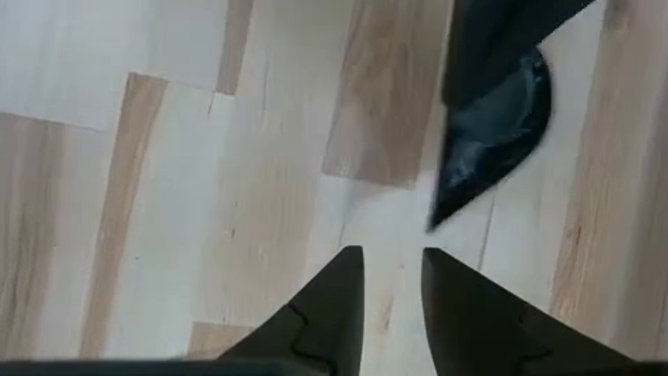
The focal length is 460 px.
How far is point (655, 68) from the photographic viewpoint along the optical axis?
248mm

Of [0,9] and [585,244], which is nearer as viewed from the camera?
[0,9]

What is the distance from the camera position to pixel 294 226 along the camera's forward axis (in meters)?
0.211

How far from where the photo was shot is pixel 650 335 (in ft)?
0.840

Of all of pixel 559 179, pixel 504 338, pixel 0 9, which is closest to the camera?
pixel 504 338

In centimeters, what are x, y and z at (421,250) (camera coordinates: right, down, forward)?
(4.3, 3.0, 22.4)

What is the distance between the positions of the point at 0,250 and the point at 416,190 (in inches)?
6.97

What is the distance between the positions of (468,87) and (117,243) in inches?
6.10

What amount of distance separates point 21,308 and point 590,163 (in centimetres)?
27.6

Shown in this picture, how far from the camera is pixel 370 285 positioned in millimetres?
220

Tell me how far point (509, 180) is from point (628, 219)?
0.258ft

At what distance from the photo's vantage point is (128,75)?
193 mm

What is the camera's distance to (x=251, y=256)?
207mm

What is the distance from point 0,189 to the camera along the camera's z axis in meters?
0.185

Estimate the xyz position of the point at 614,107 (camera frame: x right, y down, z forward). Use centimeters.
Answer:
(15.2, -4.4, 24.4)

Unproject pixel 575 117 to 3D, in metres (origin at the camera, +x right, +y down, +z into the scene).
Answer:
(0.127, -0.037, 0.239)

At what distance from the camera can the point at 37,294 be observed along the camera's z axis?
190 mm

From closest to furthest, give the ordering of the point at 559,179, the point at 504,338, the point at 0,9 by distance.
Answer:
the point at 504,338 → the point at 0,9 → the point at 559,179

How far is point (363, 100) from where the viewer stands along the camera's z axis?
21.5 centimetres

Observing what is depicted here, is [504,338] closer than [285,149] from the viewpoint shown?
Yes

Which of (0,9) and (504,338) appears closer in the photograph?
(504,338)

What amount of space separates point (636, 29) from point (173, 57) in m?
0.239

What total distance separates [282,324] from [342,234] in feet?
0.483
